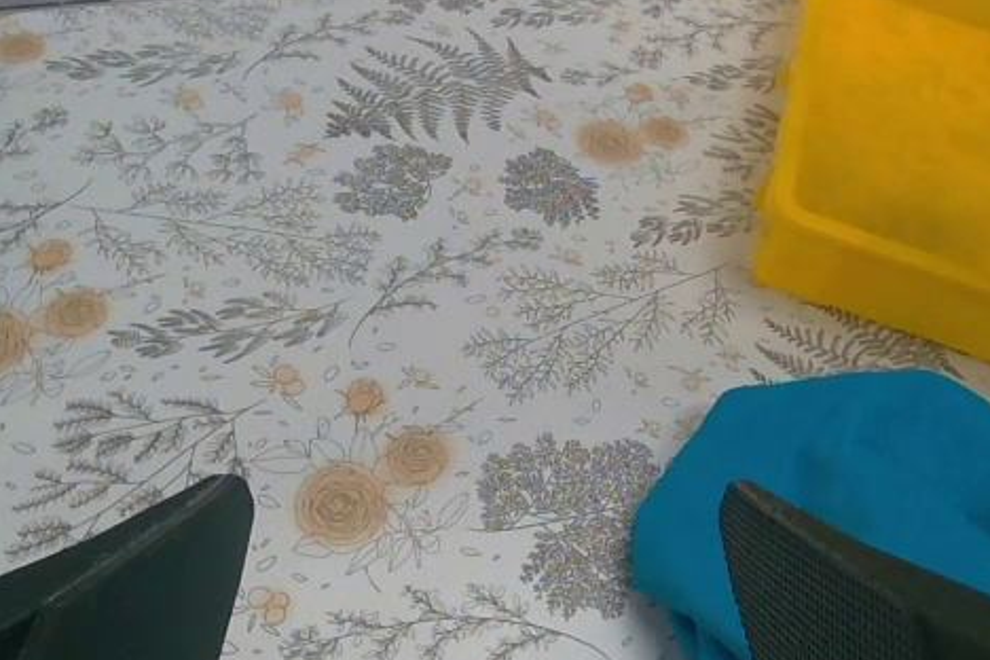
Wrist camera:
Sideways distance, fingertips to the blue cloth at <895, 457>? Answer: 173mm right
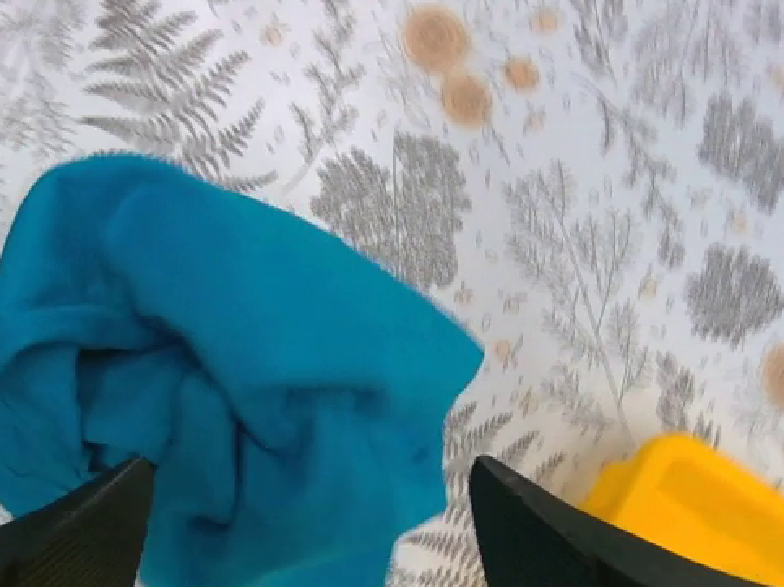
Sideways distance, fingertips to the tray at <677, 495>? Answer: 197mm right
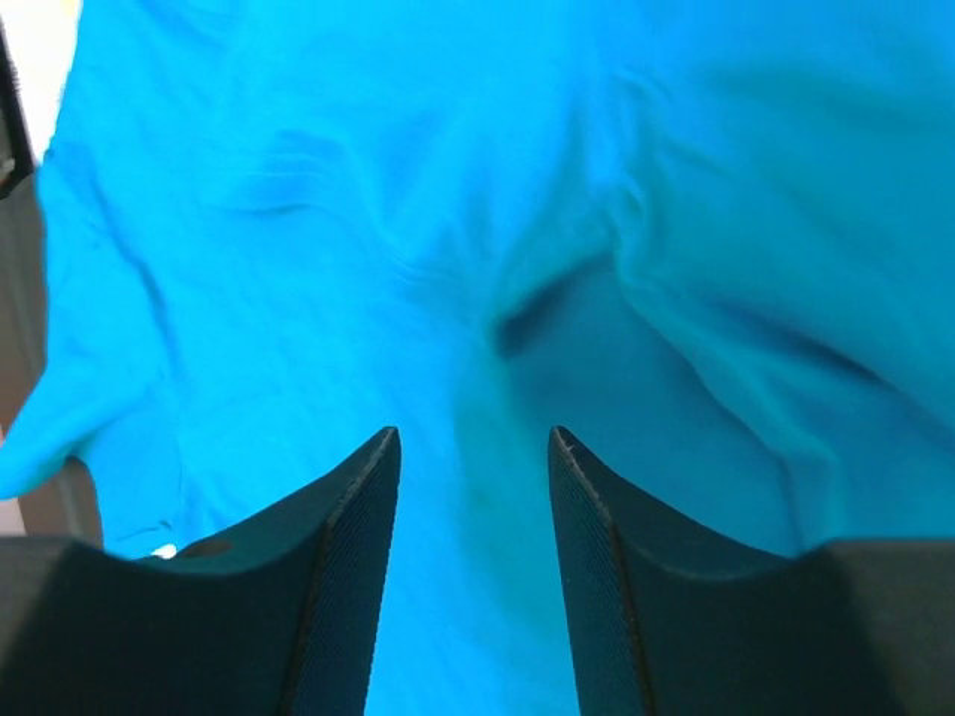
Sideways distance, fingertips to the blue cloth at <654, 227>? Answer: 45mm right
